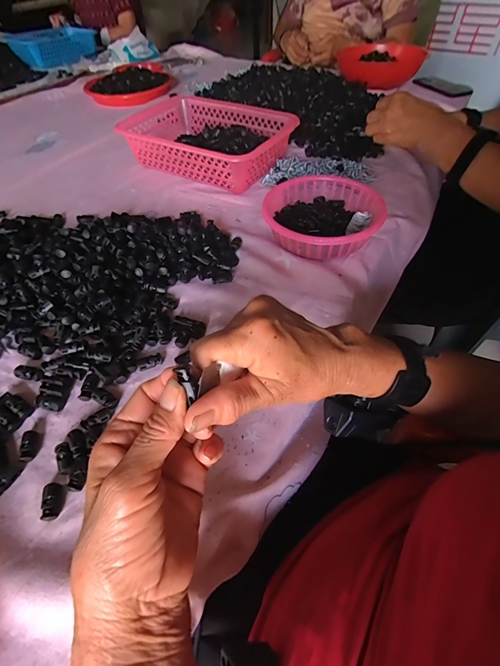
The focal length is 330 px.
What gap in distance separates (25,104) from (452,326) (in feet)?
3.822

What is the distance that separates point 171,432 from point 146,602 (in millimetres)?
81

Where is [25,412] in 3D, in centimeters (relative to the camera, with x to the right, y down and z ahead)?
(-22.2, 7.9, 32.4)

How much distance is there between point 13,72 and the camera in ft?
3.305

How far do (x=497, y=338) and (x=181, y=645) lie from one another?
0.687 m

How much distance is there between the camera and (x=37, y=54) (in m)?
1.067

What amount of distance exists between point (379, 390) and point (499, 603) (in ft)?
0.434

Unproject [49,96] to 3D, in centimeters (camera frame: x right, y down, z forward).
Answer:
(-54.4, -64.3, 89.1)

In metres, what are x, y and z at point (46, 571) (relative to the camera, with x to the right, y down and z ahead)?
(-0.152, 0.178, 0.245)

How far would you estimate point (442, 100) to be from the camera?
811 mm

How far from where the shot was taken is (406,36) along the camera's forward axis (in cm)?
99.7

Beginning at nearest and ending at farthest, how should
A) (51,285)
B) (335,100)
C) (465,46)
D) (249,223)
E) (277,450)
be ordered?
(277,450) → (51,285) → (249,223) → (335,100) → (465,46)

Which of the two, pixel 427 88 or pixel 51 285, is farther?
pixel 427 88

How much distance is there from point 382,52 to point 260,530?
3.673 feet

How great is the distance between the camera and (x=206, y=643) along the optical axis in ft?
0.864

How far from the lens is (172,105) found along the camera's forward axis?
69.0cm

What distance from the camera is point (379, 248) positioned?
18.78 inches

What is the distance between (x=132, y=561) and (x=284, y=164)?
2.055ft

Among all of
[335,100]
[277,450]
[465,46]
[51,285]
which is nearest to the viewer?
[277,450]

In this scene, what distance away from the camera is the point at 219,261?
45.5 cm

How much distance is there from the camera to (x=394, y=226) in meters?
0.503

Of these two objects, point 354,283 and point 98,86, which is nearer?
point 354,283
